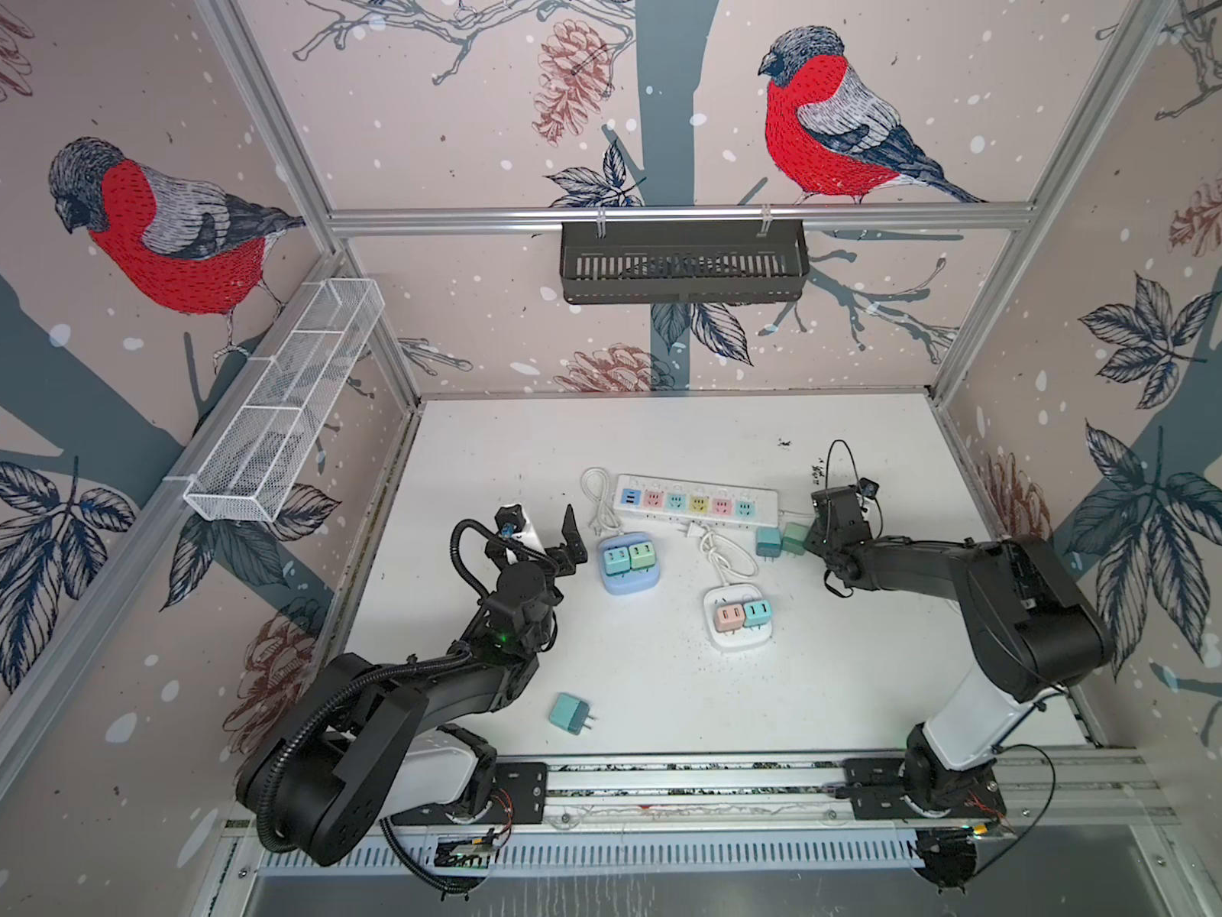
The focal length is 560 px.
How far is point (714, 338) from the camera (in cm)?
118.4
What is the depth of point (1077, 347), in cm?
82.5
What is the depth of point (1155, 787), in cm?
75.6
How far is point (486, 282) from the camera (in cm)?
107.3
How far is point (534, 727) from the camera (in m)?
0.813
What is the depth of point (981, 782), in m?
0.688
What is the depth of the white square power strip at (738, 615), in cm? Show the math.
Endpoints: (738, 581), (738, 649)
Actual size ≈ 10.6 cm
Size in pixels = 649 - 581 = 68 px
Depth = focal length * actual size / size in pixels = 560 * 10.6 / 68 = 87.3 cm
